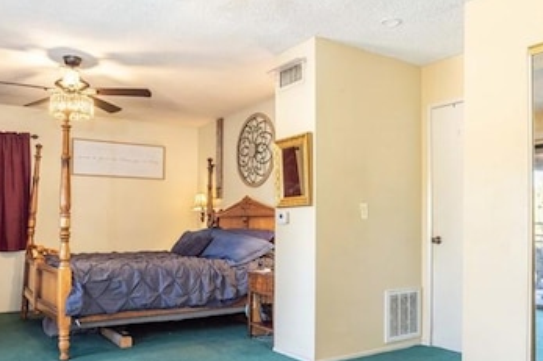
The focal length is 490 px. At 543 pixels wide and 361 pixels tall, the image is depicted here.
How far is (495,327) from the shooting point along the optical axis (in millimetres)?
2863

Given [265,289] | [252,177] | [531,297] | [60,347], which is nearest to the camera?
[531,297]

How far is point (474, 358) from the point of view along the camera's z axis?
2.93 meters

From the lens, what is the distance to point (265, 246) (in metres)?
4.87

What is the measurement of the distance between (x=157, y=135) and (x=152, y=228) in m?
1.30

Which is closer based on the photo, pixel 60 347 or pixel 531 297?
pixel 531 297

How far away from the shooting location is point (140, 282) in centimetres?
412

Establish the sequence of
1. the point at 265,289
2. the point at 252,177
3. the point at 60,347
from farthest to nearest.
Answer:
the point at 252,177
the point at 265,289
the point at 60,347

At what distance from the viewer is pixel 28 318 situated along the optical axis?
517 cm

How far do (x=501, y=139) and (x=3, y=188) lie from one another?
5207 mm

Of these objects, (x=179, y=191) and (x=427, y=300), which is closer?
(x=427, y=300)

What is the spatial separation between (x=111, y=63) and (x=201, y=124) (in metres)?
2.50

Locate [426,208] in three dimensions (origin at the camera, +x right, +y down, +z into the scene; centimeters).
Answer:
(138, 26, 433)

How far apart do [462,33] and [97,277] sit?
342cm

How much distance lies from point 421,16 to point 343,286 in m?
2.02

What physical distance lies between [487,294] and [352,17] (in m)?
2.03

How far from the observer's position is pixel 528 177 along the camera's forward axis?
2817 mm

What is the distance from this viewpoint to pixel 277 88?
4168 mm

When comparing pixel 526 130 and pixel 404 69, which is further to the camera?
pixel 404 69

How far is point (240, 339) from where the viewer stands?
4.28 metres

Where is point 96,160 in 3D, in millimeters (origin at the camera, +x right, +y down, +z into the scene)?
(-2251, -240, 6286)

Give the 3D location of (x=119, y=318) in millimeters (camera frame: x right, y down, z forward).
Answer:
(-1294, 1179, 4033)

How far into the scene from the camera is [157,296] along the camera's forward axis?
13.7ft
